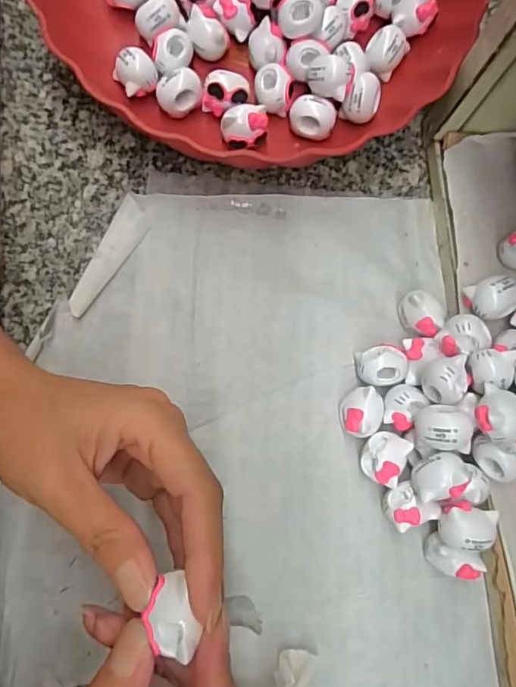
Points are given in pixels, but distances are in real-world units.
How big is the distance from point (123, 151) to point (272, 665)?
28.2 cm

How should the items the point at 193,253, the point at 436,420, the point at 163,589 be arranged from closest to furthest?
the point at 163,589 < the point at 436,420 < the point at 193,253

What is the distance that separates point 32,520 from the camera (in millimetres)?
246

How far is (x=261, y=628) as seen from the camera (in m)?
0.244

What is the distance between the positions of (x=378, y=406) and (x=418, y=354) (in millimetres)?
34

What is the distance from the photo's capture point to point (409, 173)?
1.015 ft

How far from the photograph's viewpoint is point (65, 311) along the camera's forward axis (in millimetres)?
270

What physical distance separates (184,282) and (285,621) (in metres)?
0.179

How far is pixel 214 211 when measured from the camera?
0.287 meters

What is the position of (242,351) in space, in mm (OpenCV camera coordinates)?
(-9, 4, 272)

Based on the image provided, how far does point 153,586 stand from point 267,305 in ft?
0.513

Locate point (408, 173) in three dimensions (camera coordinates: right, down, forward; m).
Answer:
(0.089, -0.101, 0.309)

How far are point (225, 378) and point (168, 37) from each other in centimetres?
19.2

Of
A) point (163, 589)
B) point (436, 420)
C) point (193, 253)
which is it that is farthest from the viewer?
point (193, 253)

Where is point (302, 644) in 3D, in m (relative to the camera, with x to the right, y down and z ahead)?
(0.021, 0.145, 0.243)

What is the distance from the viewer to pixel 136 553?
166mm

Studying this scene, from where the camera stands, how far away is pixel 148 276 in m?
0.278

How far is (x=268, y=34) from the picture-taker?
0.974 feet

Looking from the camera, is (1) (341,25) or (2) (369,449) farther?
(1) (341,25)

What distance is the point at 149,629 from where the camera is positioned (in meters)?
0.159

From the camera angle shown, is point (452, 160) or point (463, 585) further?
point (452, 160)

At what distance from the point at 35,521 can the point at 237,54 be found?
11.31 inches

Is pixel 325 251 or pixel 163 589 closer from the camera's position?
pixel 163 589
